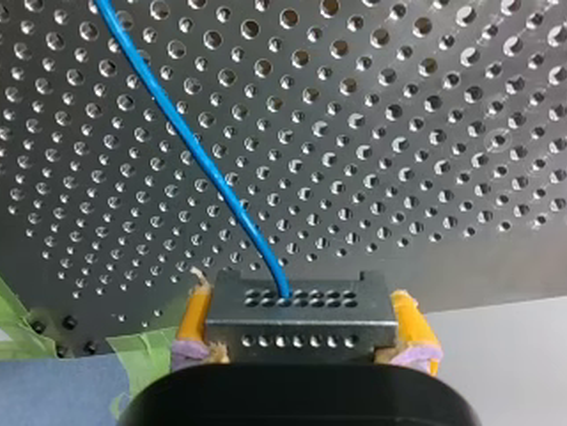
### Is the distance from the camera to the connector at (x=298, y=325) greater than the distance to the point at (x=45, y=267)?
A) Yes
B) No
B) No

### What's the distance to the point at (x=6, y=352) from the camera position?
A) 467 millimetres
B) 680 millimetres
A) 467 millimetres

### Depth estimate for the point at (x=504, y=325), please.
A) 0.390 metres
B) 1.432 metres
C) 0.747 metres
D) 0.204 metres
A) 0.390 metres

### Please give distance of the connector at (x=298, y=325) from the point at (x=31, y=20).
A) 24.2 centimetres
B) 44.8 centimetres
A) 24.2 centimetres

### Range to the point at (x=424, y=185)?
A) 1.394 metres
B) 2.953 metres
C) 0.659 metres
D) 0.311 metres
D) 0.311 metres

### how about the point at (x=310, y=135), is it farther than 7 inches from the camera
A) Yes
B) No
A) Yes

